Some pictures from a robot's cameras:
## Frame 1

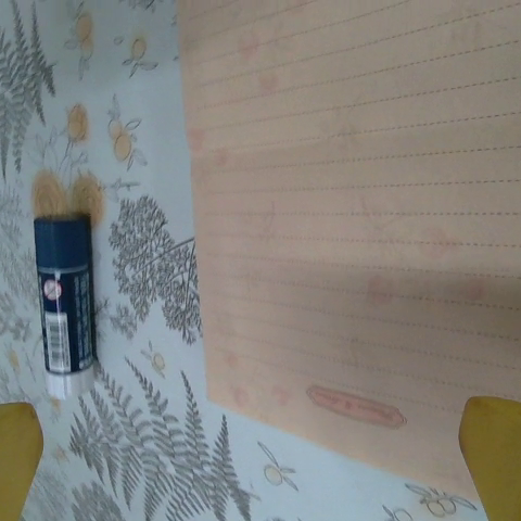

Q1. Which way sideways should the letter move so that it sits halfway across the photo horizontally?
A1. left

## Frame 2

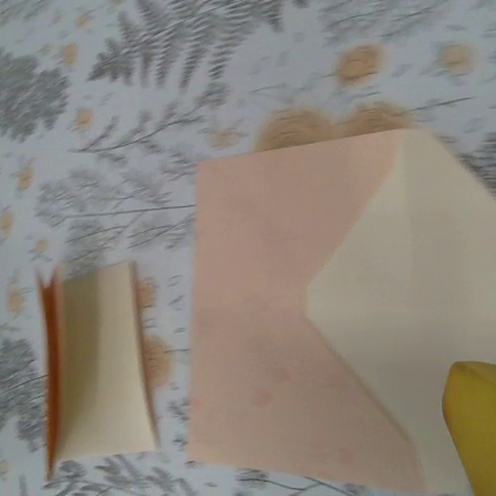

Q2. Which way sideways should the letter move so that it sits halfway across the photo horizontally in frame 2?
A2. right

